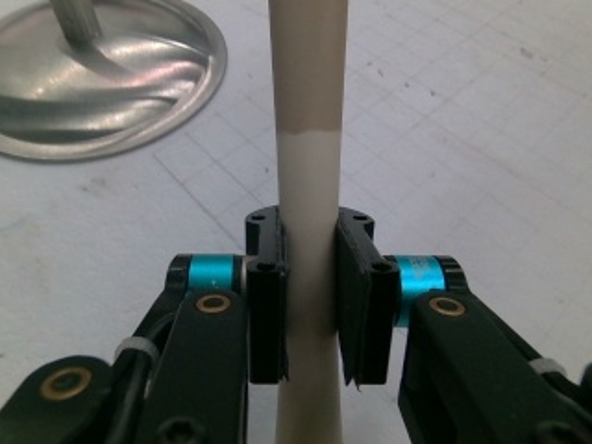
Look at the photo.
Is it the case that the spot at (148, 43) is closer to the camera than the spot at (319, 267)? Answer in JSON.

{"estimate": false}

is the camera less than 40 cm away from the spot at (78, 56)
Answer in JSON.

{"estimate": true}

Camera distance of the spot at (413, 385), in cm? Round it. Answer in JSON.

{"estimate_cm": 7}

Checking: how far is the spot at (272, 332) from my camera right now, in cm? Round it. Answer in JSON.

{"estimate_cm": 8}

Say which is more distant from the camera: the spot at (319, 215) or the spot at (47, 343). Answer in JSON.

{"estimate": "spot at (47, 343)"}

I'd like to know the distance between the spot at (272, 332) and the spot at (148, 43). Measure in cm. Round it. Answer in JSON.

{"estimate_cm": 20}

